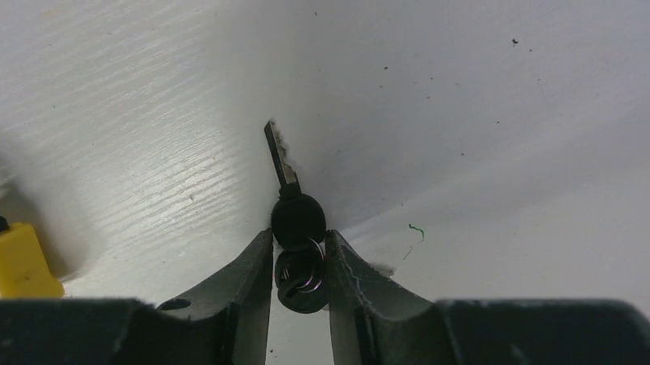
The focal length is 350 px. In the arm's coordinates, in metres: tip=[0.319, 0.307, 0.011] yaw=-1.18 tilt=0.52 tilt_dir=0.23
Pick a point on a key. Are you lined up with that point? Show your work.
Key: pixel (298, 217)
Where the gripper would land: (298, 236)
Offset right in the picture ≈ 0.000 m
Offset up in the picture ≈ 0.010 m
Picture right, in the arm's axes = (cos(yaw), sin(yaw)) = (cos(-1.18), sin(-1.18)) = (0.381, -0.925)
Picture up, in the arm's axes = (-sin(yaw), cos(yaw)) = (0.925, 0.381)
Move = offset right * picture right + offset up * picture up = 0.000 * (0.381, -0.925) + 0.010 * (0.925, 0.381) = (0.009, 0.004) m
New position = tip + move = (0.319, 0.307) + (0.009, 0.004) = (0.328, 0.311) m
Distance to move = sqrt(0.009^2 + 0.004^2) = 0.010 m
Lined up (within 0.02 m)? 0.010 < 0.02, so yes
